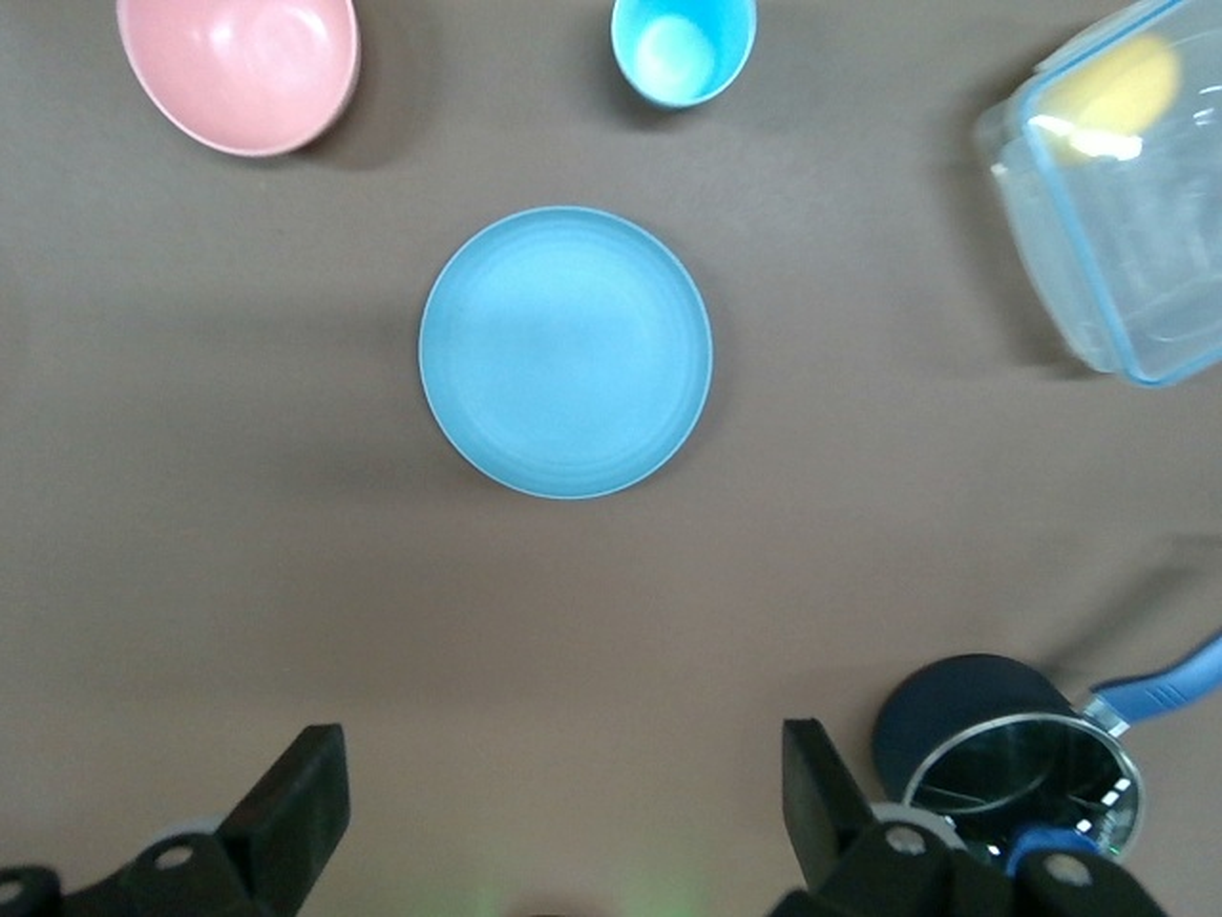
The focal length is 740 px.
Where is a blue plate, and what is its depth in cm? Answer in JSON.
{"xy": [566, 350], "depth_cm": 52.3}
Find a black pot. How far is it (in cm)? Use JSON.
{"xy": [1001, 755], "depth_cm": 55.2}
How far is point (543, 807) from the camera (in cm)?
63.6
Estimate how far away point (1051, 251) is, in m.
0.459
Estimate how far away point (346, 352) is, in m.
0.529
